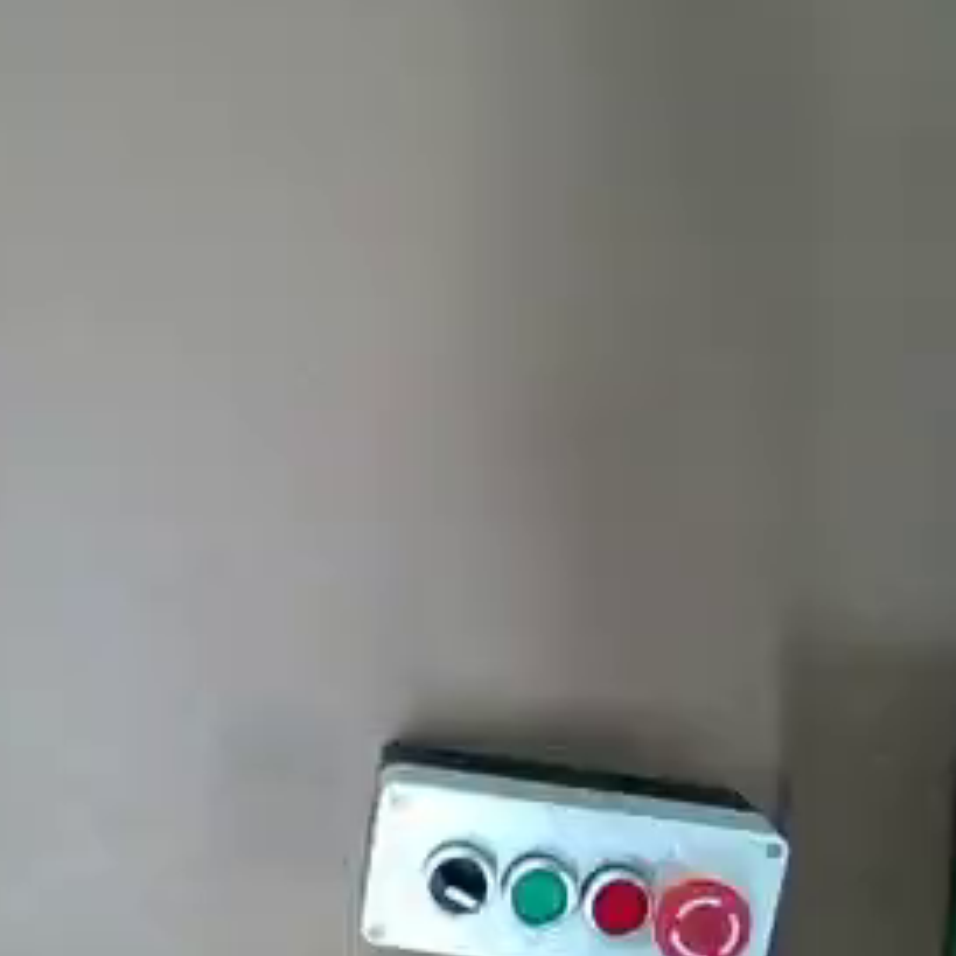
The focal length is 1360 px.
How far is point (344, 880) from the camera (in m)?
0.634
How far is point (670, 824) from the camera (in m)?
0.561
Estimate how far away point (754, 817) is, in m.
0.579
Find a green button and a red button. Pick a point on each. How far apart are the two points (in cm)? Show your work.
Green button: at (541, 894), depth ≈ 55.4 cm
Red button: at (705, 922), depth ≈ 54.8 cm
Gap across the image ≈ 6.7 cm
Depth gap = 55.4 − 54.8 = 0.6 cm
Total distance = √(gap across the image² + depth gap²) = √(6.7² + 0.6²) = 6.7 cm
